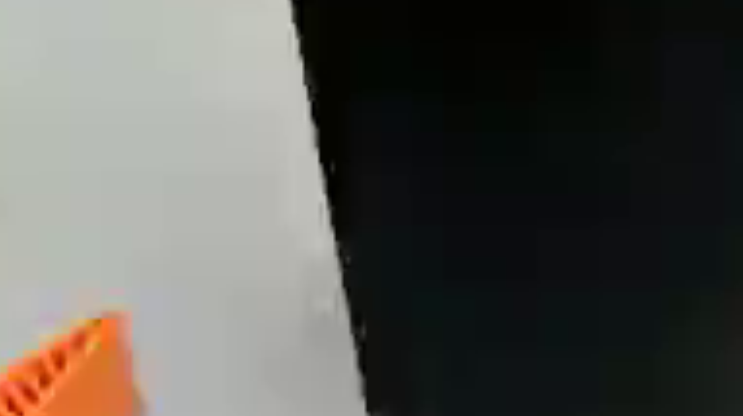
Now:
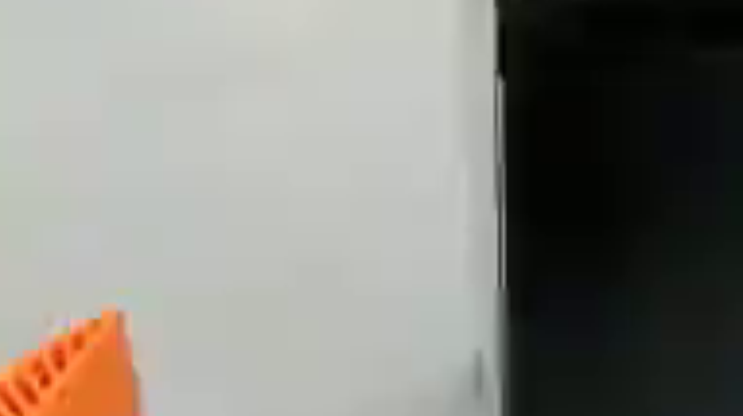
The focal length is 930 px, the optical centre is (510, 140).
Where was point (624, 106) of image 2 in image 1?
out of view
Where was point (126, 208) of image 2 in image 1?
[103, 110]
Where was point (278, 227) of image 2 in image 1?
[233, 129]
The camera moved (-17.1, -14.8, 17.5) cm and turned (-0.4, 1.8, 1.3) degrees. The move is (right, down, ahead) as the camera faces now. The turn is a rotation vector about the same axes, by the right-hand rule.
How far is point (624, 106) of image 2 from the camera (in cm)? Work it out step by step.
Same point in image 1: out of view, so can't triangulate
Depth ≈ 40.7 cm
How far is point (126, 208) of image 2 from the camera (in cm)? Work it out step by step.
Same point in image 1: (103, 110)
Lens distortion: small
Corrected for the turn = (103, 110) rotated by (0.4, -1.8, -1.3) degrees = (67, 113)
Parallax in y = 113 − 208 = -95 px
Pixels from centre = 113 − 140 = -27 px
Depth = (focal length × move down − pixels from centre × move ahead) ÷ parallax = (930 × (-14.8) − (-27) × 17.5) ÷ (-95) = (-13764 − (-472.5)) ÷ (-95) = -13291.5 ÷ (-95) = 139.9 cm
